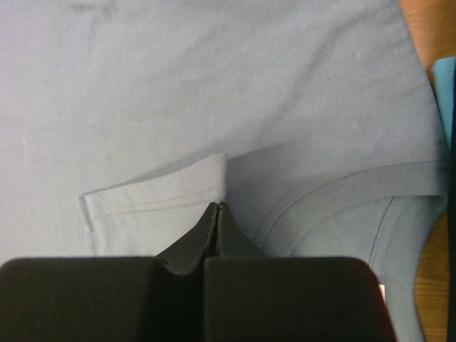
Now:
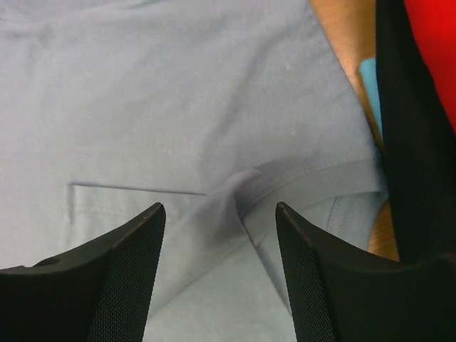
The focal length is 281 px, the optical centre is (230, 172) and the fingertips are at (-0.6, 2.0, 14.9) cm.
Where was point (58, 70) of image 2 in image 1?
[118, 44]
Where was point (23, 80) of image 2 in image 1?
[83, 52]
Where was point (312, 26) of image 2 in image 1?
[392, 13]
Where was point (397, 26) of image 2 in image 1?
out of view
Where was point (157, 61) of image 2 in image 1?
[219, 41]
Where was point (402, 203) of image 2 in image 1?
out of view
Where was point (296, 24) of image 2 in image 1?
[374, 10]
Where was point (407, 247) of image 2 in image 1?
out of view
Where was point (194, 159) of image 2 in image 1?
[246, 144]
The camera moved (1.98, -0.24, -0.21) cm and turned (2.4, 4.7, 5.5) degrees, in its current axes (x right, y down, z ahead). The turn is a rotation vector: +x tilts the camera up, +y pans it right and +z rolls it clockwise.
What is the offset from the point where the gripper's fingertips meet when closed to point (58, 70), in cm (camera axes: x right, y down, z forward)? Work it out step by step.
Match in image 1: (118, 44)
Lens distortion: small
With the camera's turn undone = (118, 44) rotated by (-2.4, -4.7, -5.5) degrees = (81, 66)
Parallax in x = 81 - 58 = 23 px
Pixels from centre = 81 - 230 = -149 px
Depth = (focal length · move right - pixels from centre · move ahead) / parallax = (281 · 1.98 - (-149) · (-0.21)) / 23 = (556.38 - 31.29) / 23 = 525.09 / 23 = 22.8 cm
Right of the camera ≈ -14.1 cm
Down from the camera ≈ -8.4 cm
Offset = (right, down, depth) - fingertips = (-14.1, -8.4, 22.8) - (-0.6, 2.0, 14.9) = (-13.5, -10.4, 7.9) cm
Between the fingers? no
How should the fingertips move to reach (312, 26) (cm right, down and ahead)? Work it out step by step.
Match in image 1: (392, 13)
Lens distortion: small
With the camera's turn undone = (392, 13) rotated by (-2.4, -4.7, -5.5) degrees = (345, 21)
Parallax in x = 345 - 312 = 33 px
Pixels from centre = 345 - 230 = 115 px
Depth = (focal length · move right - pixels from centre · move ahead) / parallax = (281 · 1.98 - 115 · (-0.21)) / 33 = (556.38 - (-24.15)) / 33 = 580.53 / 33 = 17.6 cm
Right of the camera ≈ 5.2 cm
Down from the camera ≈ -9.3 cm
Offset = (right, down, depth) - fingertips = (5.2, -9.3, 17.6) - (-0.6, 2.0, 14.9) = (5.8, -11.3, 2.7) cm
Between the fingers? no
